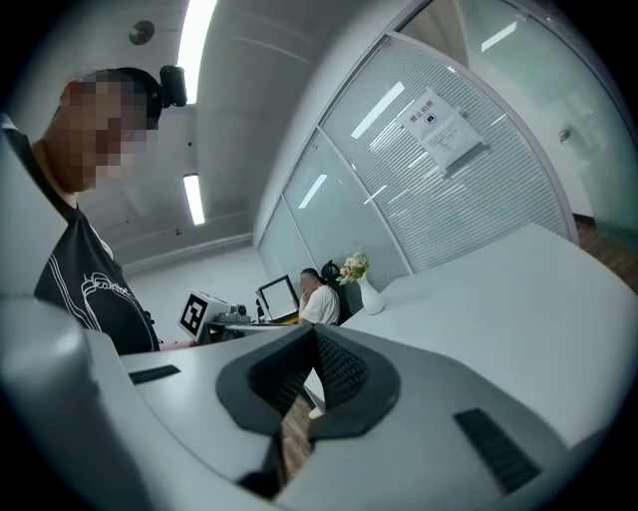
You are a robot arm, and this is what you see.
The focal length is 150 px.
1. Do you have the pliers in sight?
No.
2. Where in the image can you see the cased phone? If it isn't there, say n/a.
n/a
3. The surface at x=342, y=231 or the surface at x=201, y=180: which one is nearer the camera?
It's the surface at x=342, y=231.
